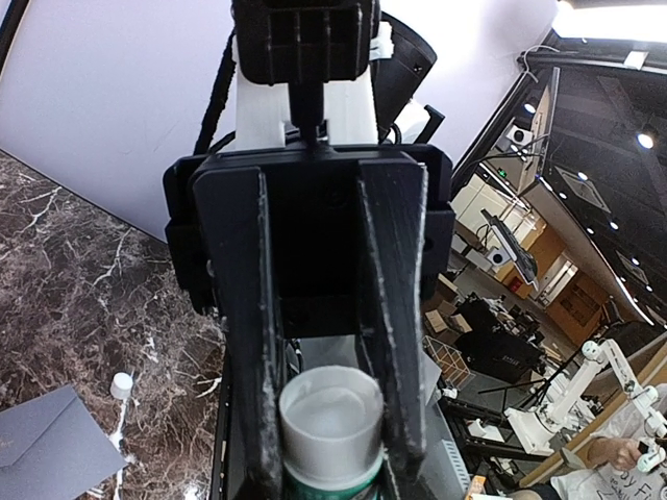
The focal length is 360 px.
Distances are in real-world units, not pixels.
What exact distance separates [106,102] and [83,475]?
0.637 meters

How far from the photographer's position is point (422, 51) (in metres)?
0.161

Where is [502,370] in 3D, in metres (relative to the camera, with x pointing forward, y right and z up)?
(3.316, 1.876, -1.249)

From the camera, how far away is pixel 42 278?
0.382 metres

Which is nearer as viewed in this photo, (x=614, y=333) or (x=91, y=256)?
(x=91, y=256)

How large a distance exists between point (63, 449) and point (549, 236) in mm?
6205

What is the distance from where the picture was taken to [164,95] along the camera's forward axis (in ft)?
1.923

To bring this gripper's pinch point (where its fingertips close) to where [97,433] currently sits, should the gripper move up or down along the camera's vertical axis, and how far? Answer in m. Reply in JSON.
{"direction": "down", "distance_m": 0.131}

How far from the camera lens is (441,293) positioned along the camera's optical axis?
366.9 centimetres

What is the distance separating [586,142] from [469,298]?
2543 mm

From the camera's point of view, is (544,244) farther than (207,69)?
Yes

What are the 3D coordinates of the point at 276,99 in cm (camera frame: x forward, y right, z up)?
(10.7, -1.5, 4.9)

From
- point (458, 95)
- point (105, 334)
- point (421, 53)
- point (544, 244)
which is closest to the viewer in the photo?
point (421, 53)

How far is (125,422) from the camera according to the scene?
316 millimetres

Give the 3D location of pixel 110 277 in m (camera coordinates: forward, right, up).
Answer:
(0.479, -0.326, -0.039)

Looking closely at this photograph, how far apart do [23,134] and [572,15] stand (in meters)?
1.103

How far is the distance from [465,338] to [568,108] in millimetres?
3007

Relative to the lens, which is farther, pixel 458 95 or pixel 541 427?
pixel 541 427

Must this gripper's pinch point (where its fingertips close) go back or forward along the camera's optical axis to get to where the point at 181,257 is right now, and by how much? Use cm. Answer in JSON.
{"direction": "forward", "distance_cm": 2.7}

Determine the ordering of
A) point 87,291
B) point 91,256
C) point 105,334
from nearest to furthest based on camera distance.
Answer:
point 105,334, point 87,291, point 91,256

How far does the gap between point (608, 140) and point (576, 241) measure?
7.840 feet

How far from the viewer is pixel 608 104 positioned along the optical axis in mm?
2685

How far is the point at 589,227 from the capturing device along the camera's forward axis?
4817 millimetres

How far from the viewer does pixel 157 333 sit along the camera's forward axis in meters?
0.455

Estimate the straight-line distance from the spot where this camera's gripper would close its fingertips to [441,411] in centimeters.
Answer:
73.7

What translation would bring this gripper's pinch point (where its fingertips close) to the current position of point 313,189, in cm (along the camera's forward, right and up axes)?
(1.1, -0.6, 7.2)

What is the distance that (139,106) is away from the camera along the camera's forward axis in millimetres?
588
